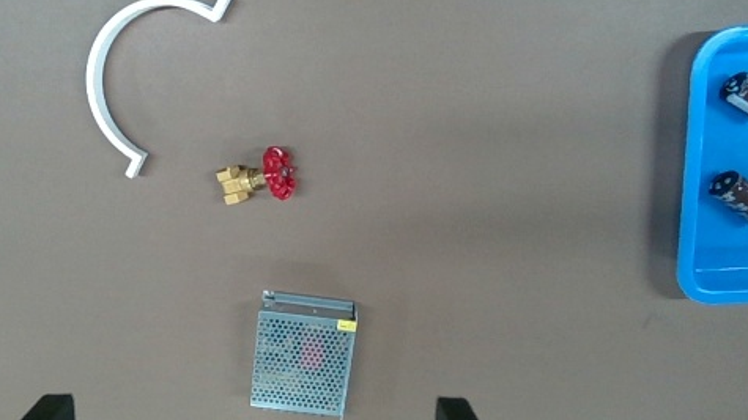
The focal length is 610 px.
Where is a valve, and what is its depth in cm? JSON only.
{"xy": [241, 181], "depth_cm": 59.6}
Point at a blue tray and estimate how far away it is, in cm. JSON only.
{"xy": [731, 263], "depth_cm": 61.3}
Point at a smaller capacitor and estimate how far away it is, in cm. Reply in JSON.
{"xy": [731, 186], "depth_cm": 56.8}
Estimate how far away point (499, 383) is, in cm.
65.7
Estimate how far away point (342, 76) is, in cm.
59.1
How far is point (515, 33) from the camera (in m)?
0.575
